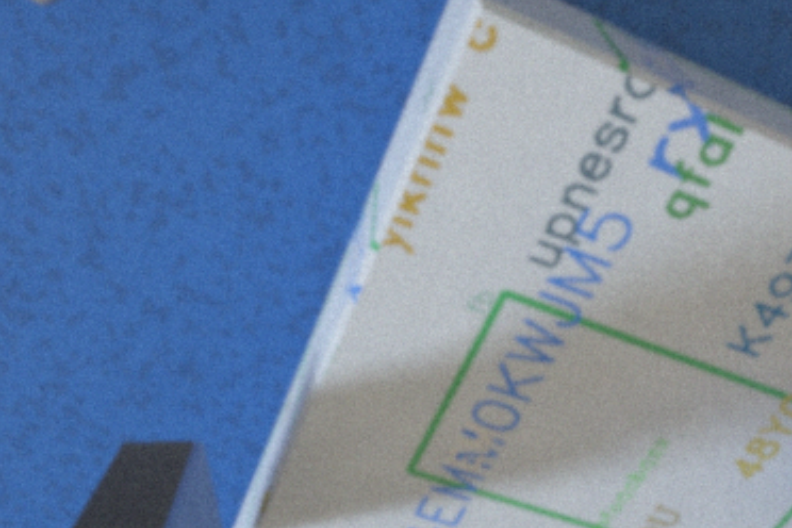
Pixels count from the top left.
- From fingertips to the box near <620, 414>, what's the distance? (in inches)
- 0.6 in
